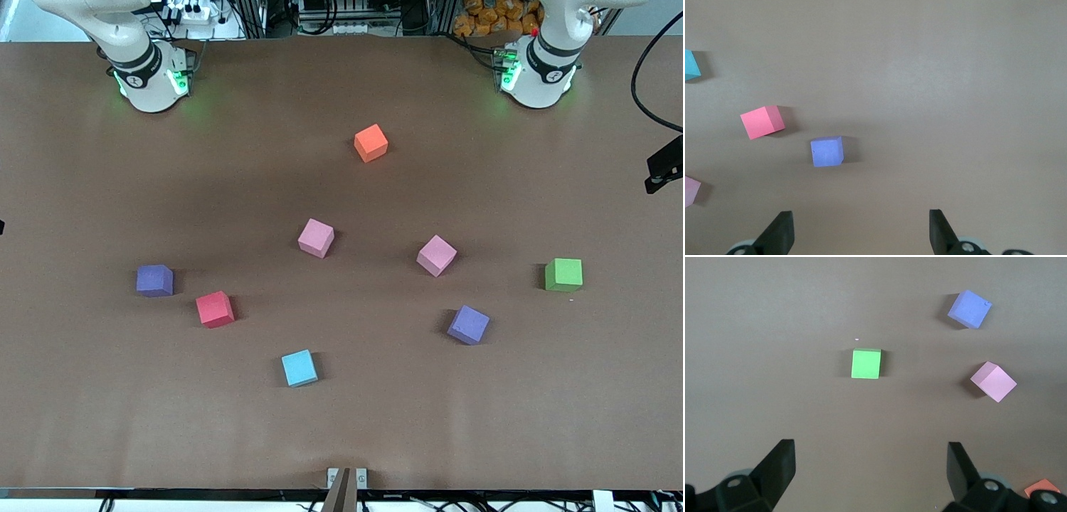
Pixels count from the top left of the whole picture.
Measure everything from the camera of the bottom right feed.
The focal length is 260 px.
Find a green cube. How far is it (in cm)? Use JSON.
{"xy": [866, 363], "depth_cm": 56.2}
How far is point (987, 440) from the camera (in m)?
0.652
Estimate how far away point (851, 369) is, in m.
0.624
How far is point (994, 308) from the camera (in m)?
0.614
